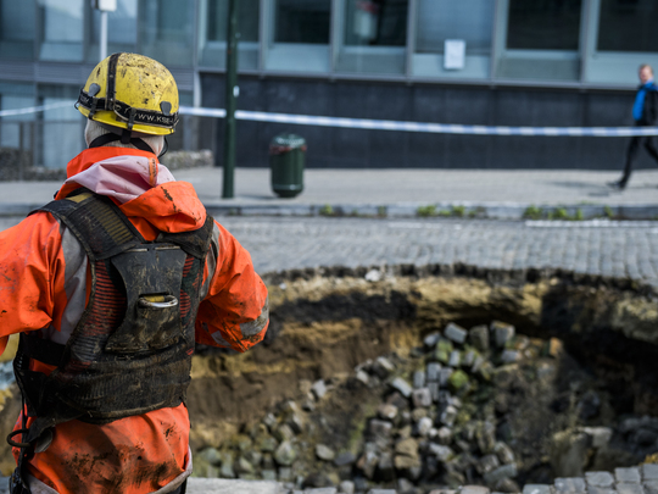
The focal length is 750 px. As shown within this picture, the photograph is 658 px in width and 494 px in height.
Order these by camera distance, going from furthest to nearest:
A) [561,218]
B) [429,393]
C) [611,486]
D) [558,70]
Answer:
1. [558,70]
2. [561,218]
3. [429,393]
4. [611,486]

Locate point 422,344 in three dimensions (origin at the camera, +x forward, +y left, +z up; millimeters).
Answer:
(6994, -870, -911)

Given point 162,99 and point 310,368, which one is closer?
point 162,99

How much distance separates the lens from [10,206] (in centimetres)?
1117

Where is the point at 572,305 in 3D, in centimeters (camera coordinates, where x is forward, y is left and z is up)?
(673, -217, -52)

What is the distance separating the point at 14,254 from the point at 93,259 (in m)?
0.19

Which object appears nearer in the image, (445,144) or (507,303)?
(507,303)

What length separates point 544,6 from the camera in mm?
15820

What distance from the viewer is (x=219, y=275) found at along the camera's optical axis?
226 centimetres

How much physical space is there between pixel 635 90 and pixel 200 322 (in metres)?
15.0

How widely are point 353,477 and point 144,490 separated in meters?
3.94

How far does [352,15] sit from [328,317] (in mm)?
11134

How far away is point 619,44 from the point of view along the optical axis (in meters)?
15.8

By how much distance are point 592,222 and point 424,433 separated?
5142mm

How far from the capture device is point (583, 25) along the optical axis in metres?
15.6

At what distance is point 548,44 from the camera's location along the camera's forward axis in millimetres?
15933

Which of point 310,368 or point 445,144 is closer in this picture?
point 310,368

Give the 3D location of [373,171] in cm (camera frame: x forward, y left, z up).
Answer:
(1614, -96, 163)

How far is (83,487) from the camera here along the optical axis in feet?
6.75

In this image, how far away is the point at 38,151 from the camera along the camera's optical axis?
15223mm

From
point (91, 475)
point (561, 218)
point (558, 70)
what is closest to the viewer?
point (91, 475)

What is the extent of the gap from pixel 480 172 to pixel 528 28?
3.26 m

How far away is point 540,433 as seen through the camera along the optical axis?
5.85 m
